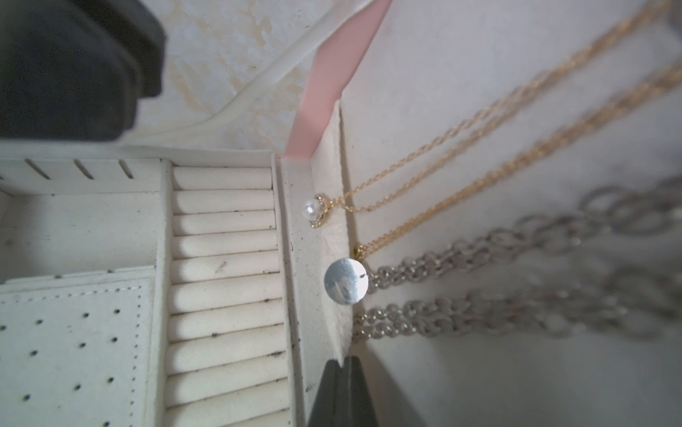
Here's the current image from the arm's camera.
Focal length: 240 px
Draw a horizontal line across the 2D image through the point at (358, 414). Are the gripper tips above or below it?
The gripper tips appear above the point at (358, 414) in the 2D image.
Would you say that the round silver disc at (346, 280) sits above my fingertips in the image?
Yes.
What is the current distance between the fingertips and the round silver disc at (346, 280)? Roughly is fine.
Something like 3 cm.
